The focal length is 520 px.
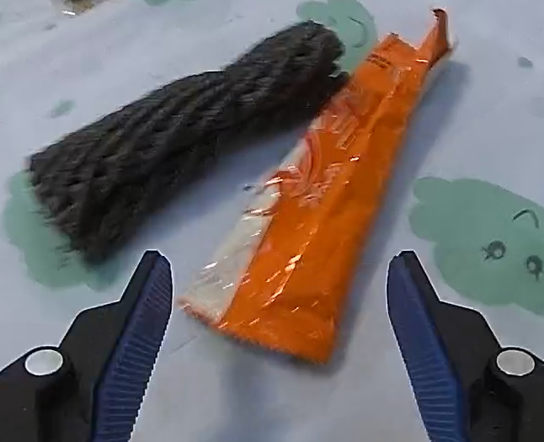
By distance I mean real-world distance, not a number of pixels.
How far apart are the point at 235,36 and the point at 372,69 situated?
0.08 meters

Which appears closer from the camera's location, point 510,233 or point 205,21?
point 510,233

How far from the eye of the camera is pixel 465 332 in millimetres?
89

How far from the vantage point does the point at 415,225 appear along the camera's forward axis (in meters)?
0.17

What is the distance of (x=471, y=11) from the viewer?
230 mm

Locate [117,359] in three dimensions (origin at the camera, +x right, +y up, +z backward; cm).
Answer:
(-2.7, -2.5, -8.6)

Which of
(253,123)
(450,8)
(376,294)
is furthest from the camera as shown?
(450,8)

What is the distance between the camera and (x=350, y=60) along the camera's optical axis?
220mm

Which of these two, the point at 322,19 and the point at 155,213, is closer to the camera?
the point at 155,213

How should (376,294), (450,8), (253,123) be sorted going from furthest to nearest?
1. (450,8)
2. (253,123)
3. (376,294)

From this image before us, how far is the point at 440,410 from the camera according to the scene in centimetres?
8.1

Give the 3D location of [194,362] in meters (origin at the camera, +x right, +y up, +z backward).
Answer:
(-0.023, -0.043, -0.153)

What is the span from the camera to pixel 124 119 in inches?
6.93

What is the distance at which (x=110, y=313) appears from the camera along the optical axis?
3.80 inches

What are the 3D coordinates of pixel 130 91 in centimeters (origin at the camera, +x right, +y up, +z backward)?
(-6.5, 5.8, -22.7)

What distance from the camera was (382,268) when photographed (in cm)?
16.3

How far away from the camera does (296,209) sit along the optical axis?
0.16 metres

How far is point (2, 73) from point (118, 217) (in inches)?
5.45

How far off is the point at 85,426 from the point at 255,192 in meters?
0.12

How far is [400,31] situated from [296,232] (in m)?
0.13

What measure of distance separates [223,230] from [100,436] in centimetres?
11.1

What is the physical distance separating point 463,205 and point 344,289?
0.178ft

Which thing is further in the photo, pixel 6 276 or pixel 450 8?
pixel 450 8
